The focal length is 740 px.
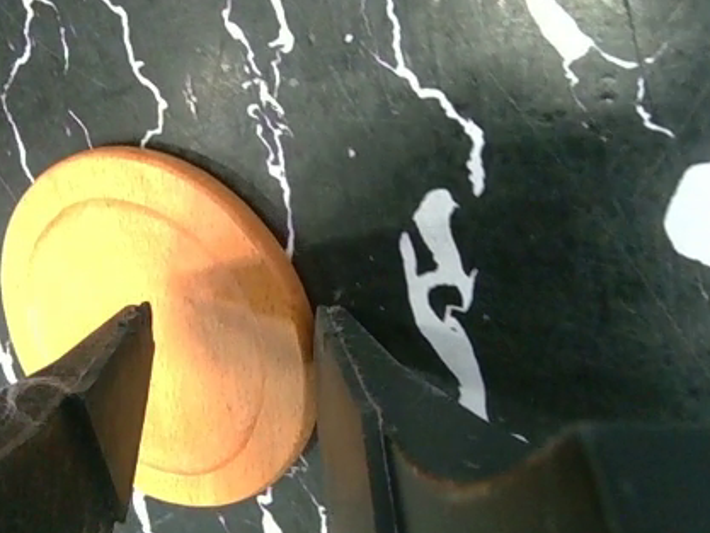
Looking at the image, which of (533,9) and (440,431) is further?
(533,9)

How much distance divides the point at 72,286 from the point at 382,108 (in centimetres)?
9.0

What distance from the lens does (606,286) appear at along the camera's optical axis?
130 millimetres

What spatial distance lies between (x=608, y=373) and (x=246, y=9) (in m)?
0.093

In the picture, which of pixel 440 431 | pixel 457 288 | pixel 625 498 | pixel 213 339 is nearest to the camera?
pixel 625 498

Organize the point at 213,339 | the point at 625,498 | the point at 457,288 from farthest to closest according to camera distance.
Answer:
the point at 213,339
the point at 457,288
the point at 625,498

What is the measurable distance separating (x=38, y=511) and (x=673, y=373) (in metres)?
0.103

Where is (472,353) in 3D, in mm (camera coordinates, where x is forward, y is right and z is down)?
(144, 22, 16)

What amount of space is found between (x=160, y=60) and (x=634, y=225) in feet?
0.311

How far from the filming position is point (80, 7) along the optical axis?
0.495 ft

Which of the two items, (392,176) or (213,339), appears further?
(213,339)

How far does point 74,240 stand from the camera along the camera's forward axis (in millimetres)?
168

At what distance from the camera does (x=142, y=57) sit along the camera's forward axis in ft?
0.489

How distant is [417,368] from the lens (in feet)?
0.492

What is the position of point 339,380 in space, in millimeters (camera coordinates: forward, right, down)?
(106, -2, 16)

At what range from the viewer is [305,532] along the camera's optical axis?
0.179 m

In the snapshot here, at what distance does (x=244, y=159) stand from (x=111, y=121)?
35 mm

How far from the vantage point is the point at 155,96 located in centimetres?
15.1

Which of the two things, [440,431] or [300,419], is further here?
[300,419]

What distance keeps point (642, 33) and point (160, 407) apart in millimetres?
127

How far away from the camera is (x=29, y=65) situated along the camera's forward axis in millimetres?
162

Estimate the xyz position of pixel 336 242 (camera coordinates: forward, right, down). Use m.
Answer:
(0.147, -0.004, -0.005)

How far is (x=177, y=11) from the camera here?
0.467 ft
